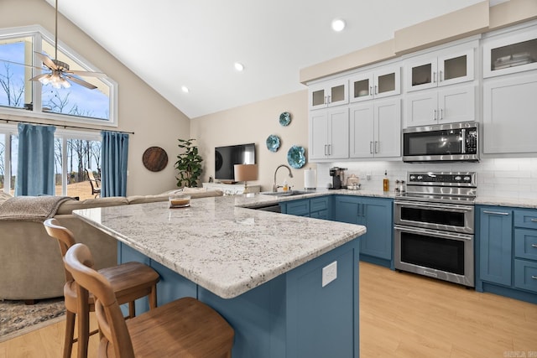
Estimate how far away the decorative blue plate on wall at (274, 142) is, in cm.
524.2
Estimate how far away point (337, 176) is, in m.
4.18
